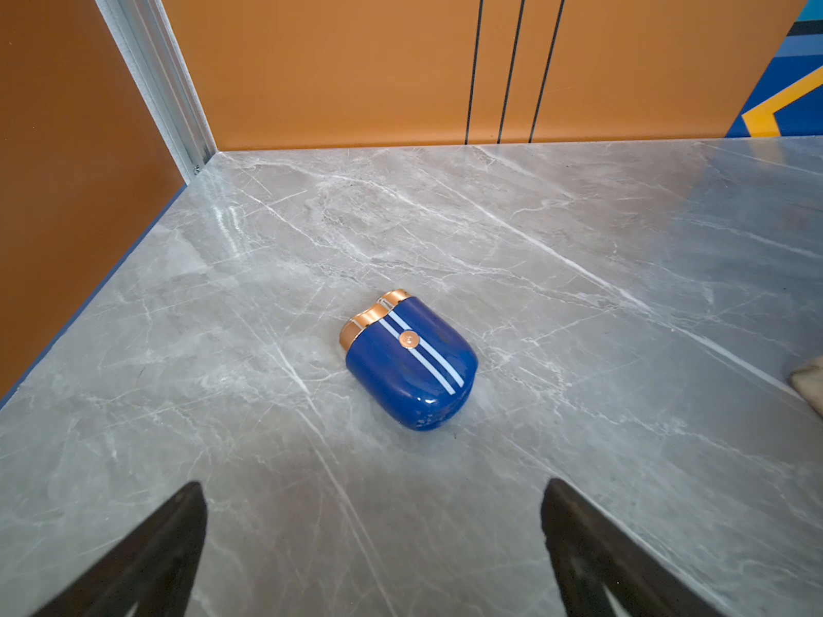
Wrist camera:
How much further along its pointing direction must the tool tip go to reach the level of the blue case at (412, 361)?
0.075 m
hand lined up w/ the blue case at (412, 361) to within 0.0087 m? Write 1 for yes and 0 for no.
0
